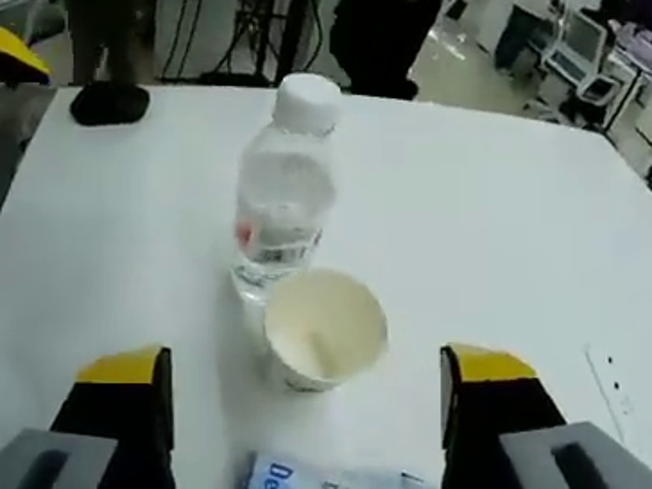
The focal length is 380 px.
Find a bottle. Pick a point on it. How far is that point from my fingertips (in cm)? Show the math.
Where the fingertips would meet: pixel (336, 345), depth: about 12.8 cm
Bottle: pixel (287, 192), depth: about 20.6 cm
Forward = object depth - fingertip depth = 20.6 - 12.8 = 7.8 cm
Right of the fingertips: about -2.1 cm
Down from the fingertips: about -5.4 cm
Straight-line distance = sqrt(forward^2 + right^2 + down^2) = sqrt(7.8^2 + (-2.1)^2 + (-5.4)^2) = 9.7 cm
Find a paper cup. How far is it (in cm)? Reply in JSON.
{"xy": [326, 332], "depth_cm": 19.8}
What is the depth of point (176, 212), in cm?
33.7
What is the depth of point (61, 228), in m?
0.291
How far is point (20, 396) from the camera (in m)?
0.180
